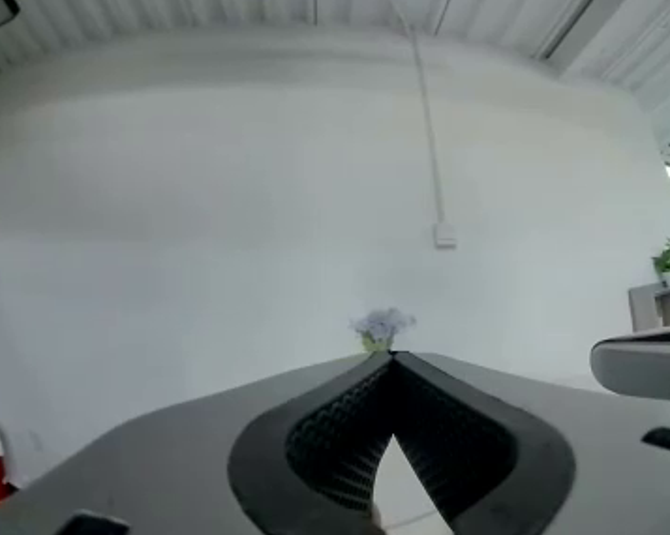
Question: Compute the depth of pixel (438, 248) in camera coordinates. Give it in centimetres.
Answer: 102.6

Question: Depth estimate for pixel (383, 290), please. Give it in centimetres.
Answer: 100.3

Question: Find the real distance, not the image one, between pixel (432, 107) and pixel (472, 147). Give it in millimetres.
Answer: 278

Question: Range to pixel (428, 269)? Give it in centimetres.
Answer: 101.4

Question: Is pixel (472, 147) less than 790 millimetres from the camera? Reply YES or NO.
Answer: NO

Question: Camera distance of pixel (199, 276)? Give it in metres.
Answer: 1.014

